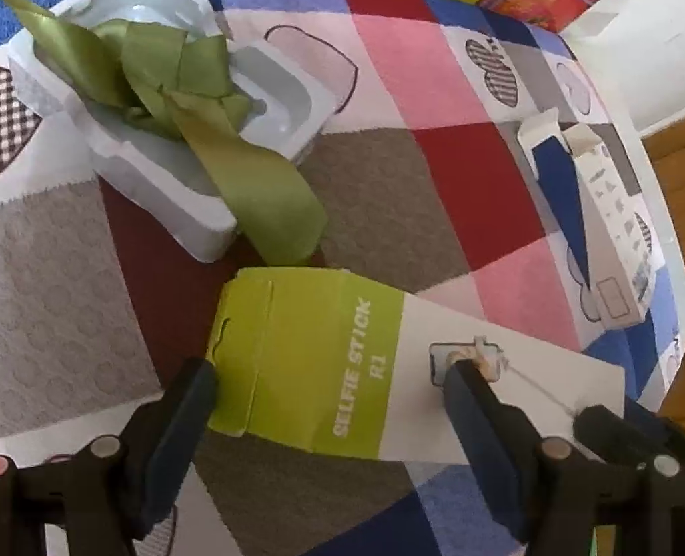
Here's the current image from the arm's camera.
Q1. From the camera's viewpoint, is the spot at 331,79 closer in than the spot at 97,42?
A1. no

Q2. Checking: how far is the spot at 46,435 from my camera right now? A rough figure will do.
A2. 4 in

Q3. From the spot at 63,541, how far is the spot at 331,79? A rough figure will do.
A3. 9 in

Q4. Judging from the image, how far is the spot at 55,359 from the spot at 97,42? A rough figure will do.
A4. 4 in

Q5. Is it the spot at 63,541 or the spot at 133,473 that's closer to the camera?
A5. the spot at 133,473

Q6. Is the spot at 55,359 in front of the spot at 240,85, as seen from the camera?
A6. yes

